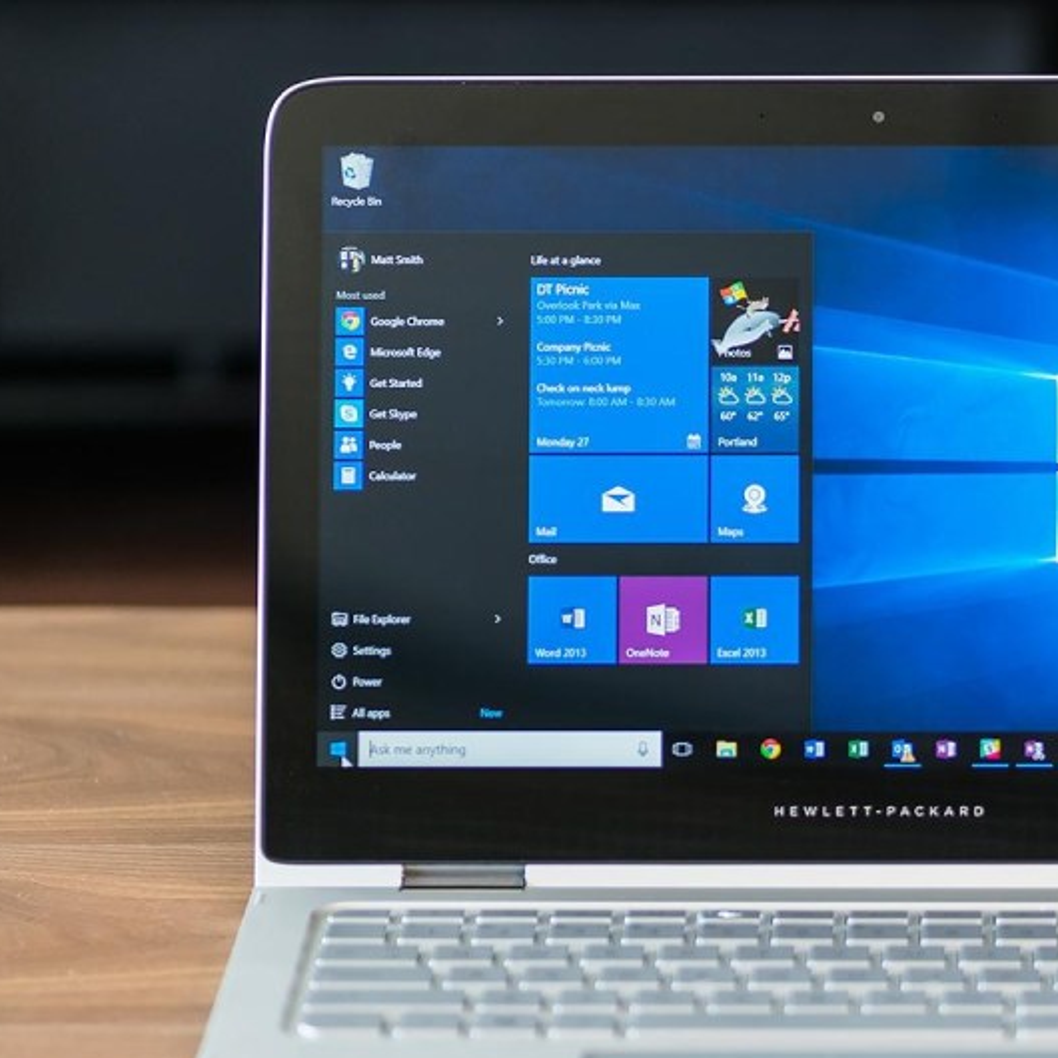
Is the keyboard key at 819,1025 less than 30cm from the camera?
Options: No | Yes
No
Find the distance between the laptop keyboard at 875,977 and the camera.
Options: 128.8cm | 74.2cm
74.2cm
How far back from the lens is the screen bezel at 1007,797?
Options: 79.3cm | 724.1cm | 346.4cm | 165.7cm
79.3cm
Give me the depth of the point at 310,480.
Options: 148.9cm | 79.6cm
79.6cm
For this image, determine the depth of the laptop at 877,627.
Options: 79.9cm | 56.9cm
79.9cm
